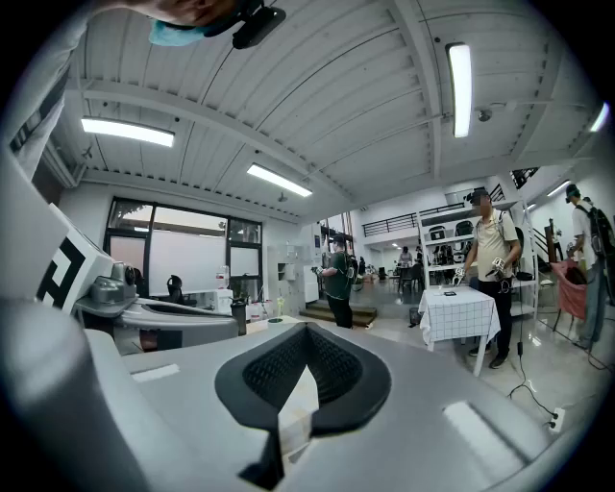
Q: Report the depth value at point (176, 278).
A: I'd estimate 155 centimeters.
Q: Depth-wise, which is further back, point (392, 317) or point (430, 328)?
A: I'd go with point (392, 317).
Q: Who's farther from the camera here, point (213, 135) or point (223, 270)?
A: Point (223, 270) sits farther back.
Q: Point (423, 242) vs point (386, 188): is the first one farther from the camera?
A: No.
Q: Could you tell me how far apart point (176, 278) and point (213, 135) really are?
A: Close to 195 centimeters.
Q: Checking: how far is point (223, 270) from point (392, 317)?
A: Looks like 353 centimeters.
